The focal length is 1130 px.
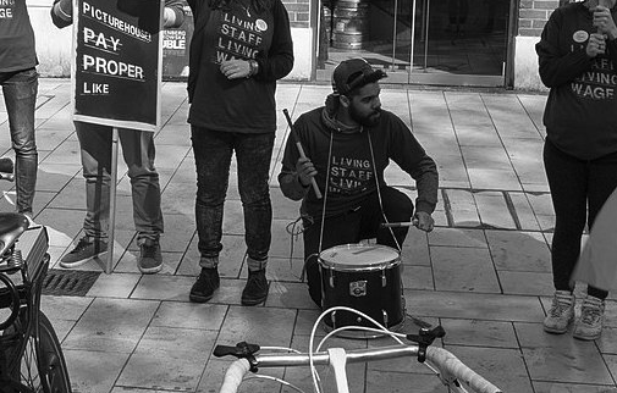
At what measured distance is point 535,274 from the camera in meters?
6.70

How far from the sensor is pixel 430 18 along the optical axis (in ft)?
39.6

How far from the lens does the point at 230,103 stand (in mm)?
5807

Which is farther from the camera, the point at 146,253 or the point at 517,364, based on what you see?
the point at 146,253

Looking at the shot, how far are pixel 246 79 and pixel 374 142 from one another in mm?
727

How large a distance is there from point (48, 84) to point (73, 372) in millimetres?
7047

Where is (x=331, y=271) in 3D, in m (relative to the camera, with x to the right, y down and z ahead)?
(0.10, 0.34, 5.26)

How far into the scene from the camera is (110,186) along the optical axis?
6.54m

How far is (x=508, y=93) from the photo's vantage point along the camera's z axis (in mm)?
11941

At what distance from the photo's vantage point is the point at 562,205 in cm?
570

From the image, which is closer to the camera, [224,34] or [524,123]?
[224,34]

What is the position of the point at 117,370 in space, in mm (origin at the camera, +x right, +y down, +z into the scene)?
(-868, 793, 5164)

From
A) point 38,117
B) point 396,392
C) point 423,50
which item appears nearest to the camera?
point 396,392

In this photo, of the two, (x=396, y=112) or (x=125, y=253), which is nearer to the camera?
(x=125, y=253)

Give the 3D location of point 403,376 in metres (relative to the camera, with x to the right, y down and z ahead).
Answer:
(0.42, 0.80, 5.23)

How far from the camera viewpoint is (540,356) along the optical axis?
217 inches

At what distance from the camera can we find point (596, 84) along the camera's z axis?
5.46 meters

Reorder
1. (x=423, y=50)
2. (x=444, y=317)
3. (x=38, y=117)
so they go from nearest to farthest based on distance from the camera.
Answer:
(x=444, y=317) → (x=38, y=117) → (x=423, y=50)

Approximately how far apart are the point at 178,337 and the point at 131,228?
189cm

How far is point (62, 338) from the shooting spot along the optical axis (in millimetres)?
5503

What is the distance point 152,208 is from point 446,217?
2126mm

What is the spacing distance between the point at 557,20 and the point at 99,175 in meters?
2.74

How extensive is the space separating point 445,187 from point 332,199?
2.68 metres
